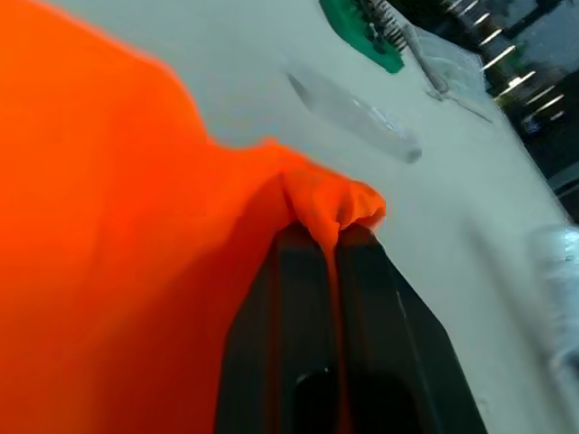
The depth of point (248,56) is two hundred forty-four millimetres.
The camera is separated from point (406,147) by three hundred sixty-one millimetres.
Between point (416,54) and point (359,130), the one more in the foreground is point (359,130).
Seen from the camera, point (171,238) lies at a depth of one hundred millimetres.
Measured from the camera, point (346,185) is eighty-nine millimetres away.
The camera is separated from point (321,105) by two hundred eighty-one millimetres.
